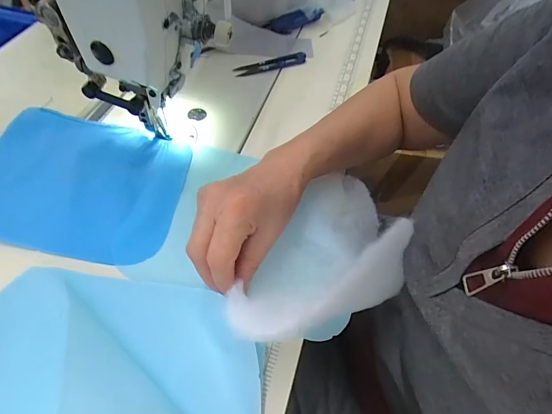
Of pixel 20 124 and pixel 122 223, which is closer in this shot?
pixel 122 223

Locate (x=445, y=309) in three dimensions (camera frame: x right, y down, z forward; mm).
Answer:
(113, 70, 235)

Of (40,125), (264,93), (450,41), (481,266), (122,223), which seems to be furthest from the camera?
(450,41)

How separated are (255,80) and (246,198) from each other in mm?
292

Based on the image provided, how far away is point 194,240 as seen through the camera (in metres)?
0.232

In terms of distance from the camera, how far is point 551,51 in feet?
0.723

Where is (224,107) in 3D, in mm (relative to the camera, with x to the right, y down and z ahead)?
(-70, -132, 430)

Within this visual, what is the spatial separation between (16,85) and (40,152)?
6.27 inches

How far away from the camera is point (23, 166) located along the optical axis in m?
0.319

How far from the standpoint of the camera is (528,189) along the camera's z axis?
219mm

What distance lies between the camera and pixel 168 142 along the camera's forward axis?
1.219 ft

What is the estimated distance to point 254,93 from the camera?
0.447 metres

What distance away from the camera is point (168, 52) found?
278 mm

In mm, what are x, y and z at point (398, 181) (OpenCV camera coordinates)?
(279, -59, 790)

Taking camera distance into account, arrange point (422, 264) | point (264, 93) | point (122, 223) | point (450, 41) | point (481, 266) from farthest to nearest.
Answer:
point (450, 41) → point (264, 93) → point (122, 223) → point (422, 264) → point (481, 266)

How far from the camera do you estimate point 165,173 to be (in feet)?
1.137

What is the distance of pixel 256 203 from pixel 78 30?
0.196m

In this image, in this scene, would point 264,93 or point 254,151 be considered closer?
point 254,151

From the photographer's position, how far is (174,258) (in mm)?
295

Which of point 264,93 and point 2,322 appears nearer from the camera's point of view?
point 2,322

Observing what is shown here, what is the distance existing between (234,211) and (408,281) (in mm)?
151

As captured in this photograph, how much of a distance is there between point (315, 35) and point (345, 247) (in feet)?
1.257

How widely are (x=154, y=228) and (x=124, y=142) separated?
11.6 cm
